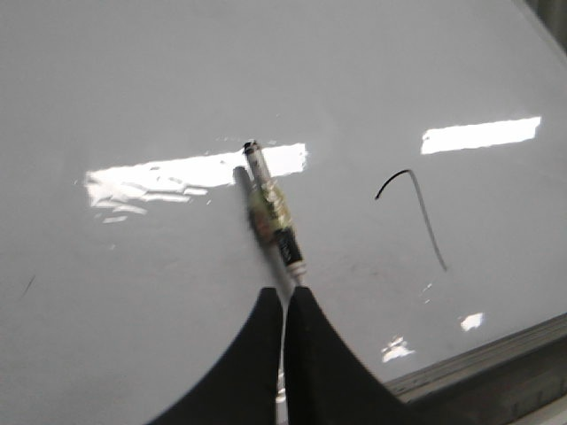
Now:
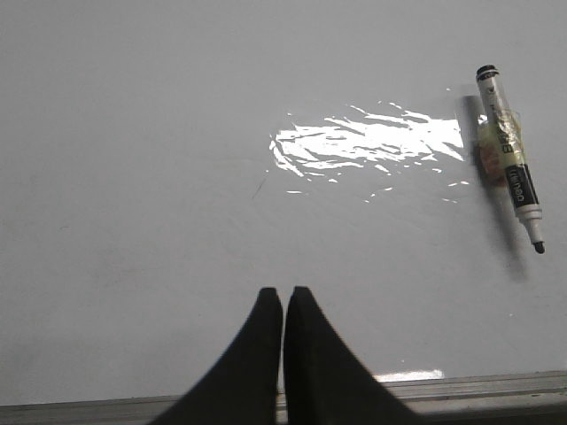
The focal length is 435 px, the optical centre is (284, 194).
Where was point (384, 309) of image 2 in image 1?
[176, 389]
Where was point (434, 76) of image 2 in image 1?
[210, 148]
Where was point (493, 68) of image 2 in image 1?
[255, 144]
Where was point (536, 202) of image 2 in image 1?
[300, 259]
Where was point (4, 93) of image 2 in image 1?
out of view
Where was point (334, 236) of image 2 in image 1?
[120, 324]
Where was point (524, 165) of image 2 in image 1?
[288, 227]
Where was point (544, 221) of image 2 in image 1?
[311, 271]
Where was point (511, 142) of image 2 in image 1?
[276, 209]
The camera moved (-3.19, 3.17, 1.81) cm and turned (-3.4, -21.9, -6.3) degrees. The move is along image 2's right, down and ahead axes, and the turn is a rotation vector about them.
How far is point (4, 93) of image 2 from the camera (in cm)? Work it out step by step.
Same point in image 1: out of view, so can't triangulate
Estimated depth ≈ 32.0 cm
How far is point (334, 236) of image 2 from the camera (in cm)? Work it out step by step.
Same point in image 1: (120, 324)
Lens distortion: small
Without the rotation = (120, 324) rotated by (3.4, 21.9, 6.3) degrees = (284, 280)
Parallax in x = 284 − 334 = -50 px
Pixels from centre = 284 − 284 = 0 px
Depth = (focal length × move right − pixels from centre × move ahead) ÷ parallax = (435 × (-3.19) − 0 × 1.81) ÷ (-50) = (-1387.65 − 0) ÷ (-50) = -1387.65 ÷ (-50) = 27.8 cm
